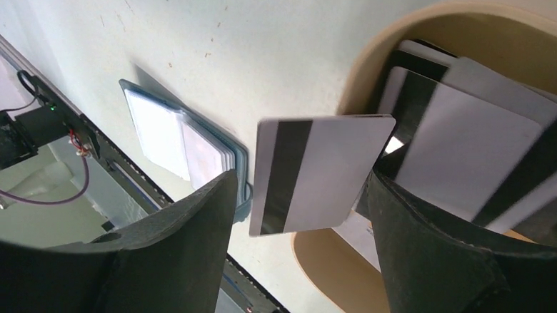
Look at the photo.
[request] How far ahead of the fingertips is the beige tray @ (545, 59), measured along the gripper's pointing direction? Tell me briefly.
[reply] Looks like 0.005 m.
[request] Give the lateral move that would center the gripper on the beige tray @ (545, 59). Tell me briefly.
[reply] Probably 0.083 m to the right.
